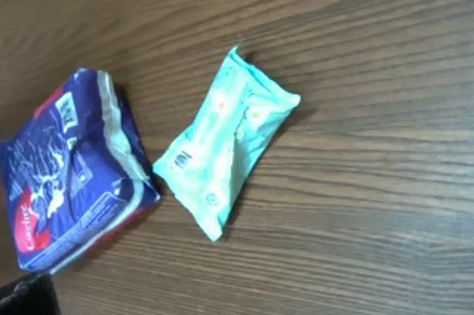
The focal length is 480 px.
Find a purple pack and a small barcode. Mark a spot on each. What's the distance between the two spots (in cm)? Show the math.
Purple pack: pixel (73, 160), depth ≈ 37.9 cm
Small barcode: pixel (65, 102), depth ≈ 39.6 cm
Difference across the image ≈ 4.8 cm
Depth difference = 39.6 − 37.9 = 1.7 cm
Straight-line distance = √(difference across the image² + depth difference²) = √(4.8² + 1.7²) = 5.1 cm
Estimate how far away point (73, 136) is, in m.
0.38
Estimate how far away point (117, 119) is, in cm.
40.9
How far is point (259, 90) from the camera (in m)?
0.34
